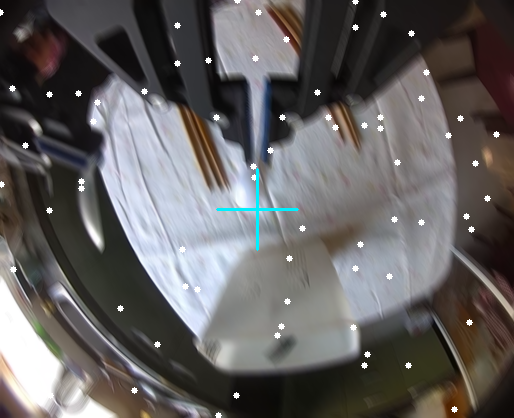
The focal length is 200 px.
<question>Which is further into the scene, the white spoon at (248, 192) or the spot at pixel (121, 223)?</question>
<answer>the spot at pixel (121, 223)</answer>
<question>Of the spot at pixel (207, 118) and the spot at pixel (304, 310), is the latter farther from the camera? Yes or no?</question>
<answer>yes</answer>
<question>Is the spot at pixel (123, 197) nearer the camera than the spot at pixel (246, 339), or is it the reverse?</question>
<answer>the spot at pixel (246, 339)</answer>
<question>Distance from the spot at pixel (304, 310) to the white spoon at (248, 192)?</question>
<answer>about 15.8 centimeters</answer>
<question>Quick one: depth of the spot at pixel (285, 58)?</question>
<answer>about 20.0 centimeters</answer>
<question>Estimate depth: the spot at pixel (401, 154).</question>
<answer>about 21.7 centimeters</answer>
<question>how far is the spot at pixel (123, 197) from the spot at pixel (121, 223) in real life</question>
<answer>about 5.5 centimeters</answer>
